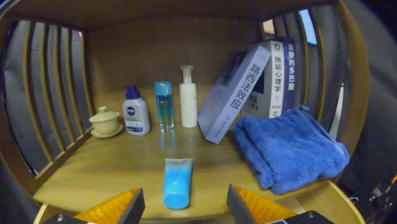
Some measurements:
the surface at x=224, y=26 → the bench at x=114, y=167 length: 50.7 centimetres
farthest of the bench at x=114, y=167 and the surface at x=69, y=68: the surface at x=69, y=68
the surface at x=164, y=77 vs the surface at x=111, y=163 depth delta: 18.4 centimetres
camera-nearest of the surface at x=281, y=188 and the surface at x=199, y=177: the surface at x=281, y=188
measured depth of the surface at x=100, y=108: 38.4 centimetres
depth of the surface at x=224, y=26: 42.3 centimetres
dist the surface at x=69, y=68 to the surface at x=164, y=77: 27.2 centimetres
